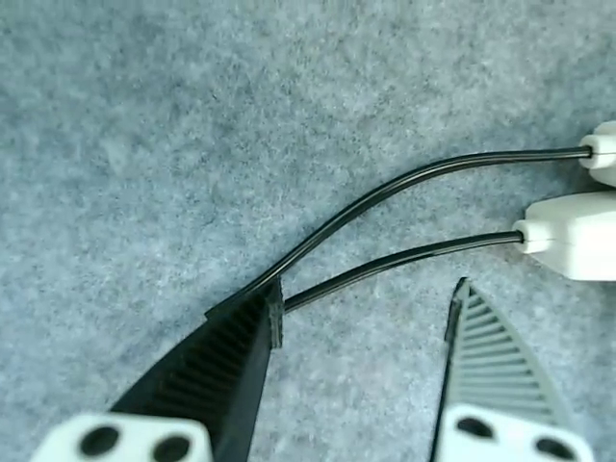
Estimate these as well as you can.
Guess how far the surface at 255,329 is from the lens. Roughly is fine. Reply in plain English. The z-distance from the camera to the surface at 255,329 is 11 centimeters.
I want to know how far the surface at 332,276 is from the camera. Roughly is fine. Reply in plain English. The photo places the surface at 332,276 at a depth of 14 centimeters.
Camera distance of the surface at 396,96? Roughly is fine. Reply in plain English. In this image, the depth of the surface at 396,96 is roughly 13 centimeters.
